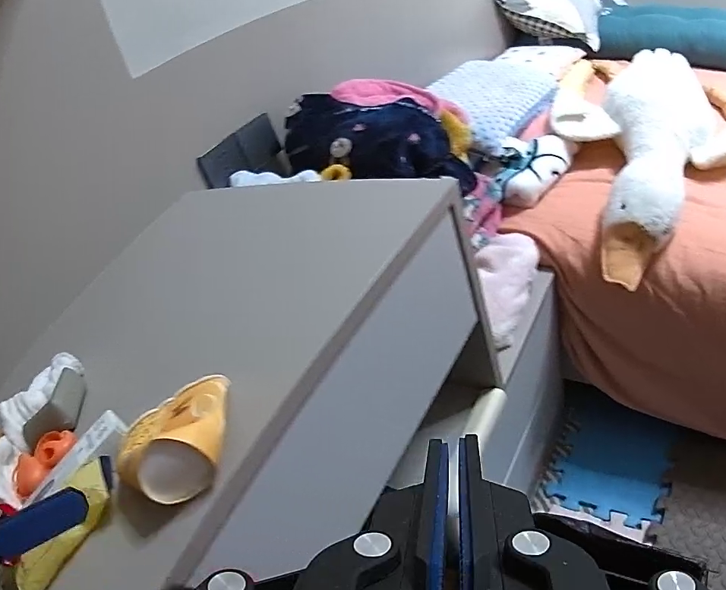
Farther one, the surface at (x=217, y=186) or the surface at (x=537, y=104)?
Of the surface at (x=217, y=186) and the surface at (x=537, y=104), the more remote from the camera is the surface at (x=537, y=104).
i need the depth for the surface at (x=544, y=266)
I need it in inches.
The surface at (x=544, y=266) appears at a camera distance of 30.3 in.
How far does the surface at (x=647, y=426) sit from the surface at (x=717, y=86)? I need it in inches.
The 3D distance between the surface at (x=717, y=86) and the surface at (x=647, y=426) comes to 43.3 in.
